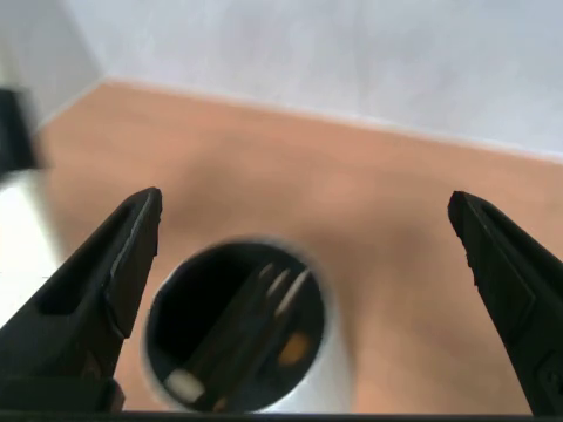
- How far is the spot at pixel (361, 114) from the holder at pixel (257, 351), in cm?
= 51.2
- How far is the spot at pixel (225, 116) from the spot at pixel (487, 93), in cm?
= 51.3
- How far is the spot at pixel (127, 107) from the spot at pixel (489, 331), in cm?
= 92.6
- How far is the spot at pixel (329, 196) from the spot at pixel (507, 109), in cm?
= 28.7
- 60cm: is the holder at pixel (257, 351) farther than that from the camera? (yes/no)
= No.
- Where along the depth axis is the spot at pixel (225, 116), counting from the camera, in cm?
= 83.5
